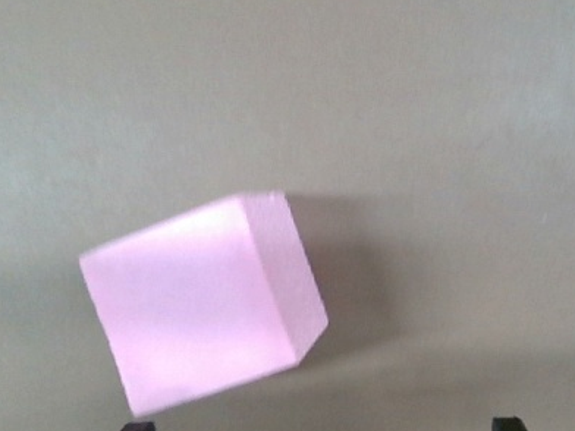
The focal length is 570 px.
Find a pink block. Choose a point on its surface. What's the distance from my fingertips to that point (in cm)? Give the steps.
Where the fingertips would meet: at (327, 427), depth ≈ 16.4 cm
Pink block: at (206, 298), depth ≈ 18.3 cm
Ahead = object depth - fingertip depth = 18.3 - 16.4 = 1.9 cm
Right of the fingertips ≈ -4.0 cm
Down from the fingertips ≈ -3.5 cm
Total distance = sqrt(ahead^2 + right^2 + down^2) = sqrt(1.9^2 + (-4.0)^2 + (-3.5)^2) = 5.6 cm
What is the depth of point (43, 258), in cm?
26.0
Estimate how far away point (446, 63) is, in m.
0.231
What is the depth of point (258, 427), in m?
0.254
